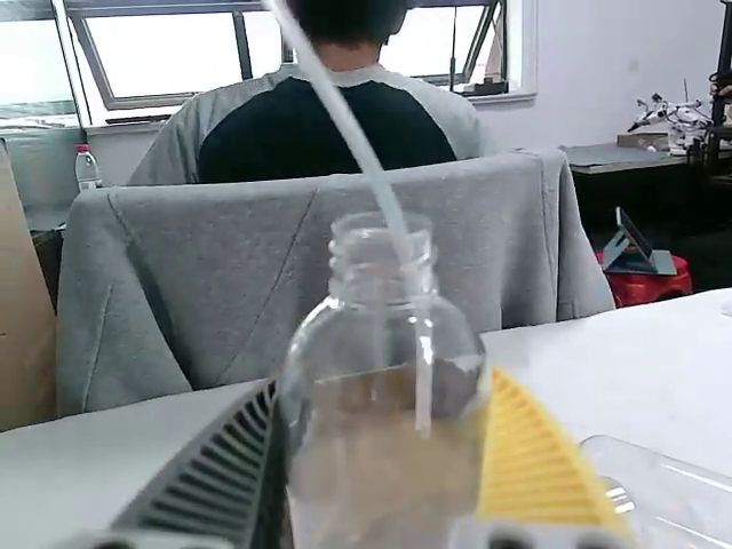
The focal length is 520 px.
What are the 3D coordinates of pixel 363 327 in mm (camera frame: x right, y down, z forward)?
(-1, 9, 95)

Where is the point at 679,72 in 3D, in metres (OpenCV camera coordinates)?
(1.332, -0.867, 2.202)

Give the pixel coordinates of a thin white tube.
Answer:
(344, 114)

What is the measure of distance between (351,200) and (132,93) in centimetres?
165.5

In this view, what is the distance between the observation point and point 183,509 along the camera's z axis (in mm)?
79

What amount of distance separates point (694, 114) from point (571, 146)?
18.36 inches

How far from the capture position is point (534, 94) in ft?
7.133

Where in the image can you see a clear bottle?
(383, 379)

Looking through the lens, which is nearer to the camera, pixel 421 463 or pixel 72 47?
pixel 421 463

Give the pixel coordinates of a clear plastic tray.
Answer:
(663,493)

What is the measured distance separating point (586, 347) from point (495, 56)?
1.940m

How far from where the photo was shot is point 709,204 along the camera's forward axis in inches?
73.64

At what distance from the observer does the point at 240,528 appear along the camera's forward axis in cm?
7.8

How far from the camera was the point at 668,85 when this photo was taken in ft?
7.269

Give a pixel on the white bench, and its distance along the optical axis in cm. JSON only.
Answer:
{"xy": [641, 356], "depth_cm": 46.3}

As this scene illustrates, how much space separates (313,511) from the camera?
100 mm

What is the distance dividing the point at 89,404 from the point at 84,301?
98 millimetres

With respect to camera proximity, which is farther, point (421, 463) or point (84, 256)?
point (84, 256)

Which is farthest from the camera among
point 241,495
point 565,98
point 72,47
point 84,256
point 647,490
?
point 565,98

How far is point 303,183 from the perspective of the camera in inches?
18.43

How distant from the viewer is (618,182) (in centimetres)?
190.1
